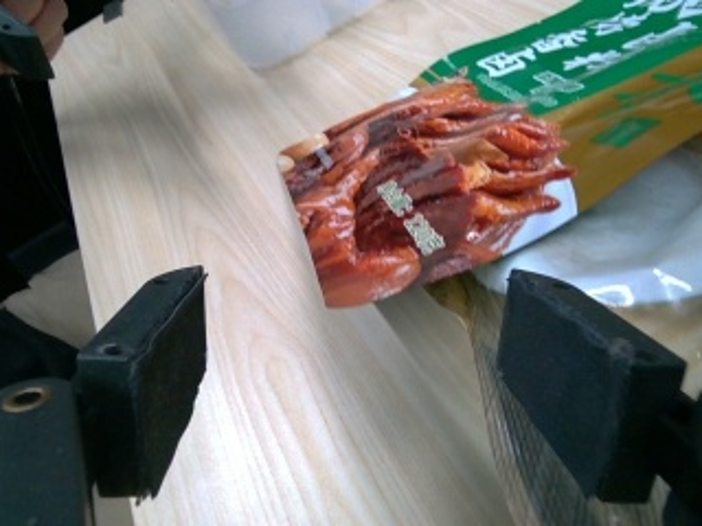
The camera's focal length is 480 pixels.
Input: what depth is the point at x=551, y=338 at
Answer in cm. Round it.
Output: 9 centimeters.
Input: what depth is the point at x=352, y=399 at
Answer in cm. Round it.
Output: 17 centimeters.
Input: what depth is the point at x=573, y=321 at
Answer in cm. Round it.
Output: 8 centimeters.
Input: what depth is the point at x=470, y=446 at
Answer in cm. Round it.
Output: 15 centimeters.
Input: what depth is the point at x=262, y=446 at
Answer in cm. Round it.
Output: 17 centimeters.
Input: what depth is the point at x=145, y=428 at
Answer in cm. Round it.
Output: 7 centimeters.
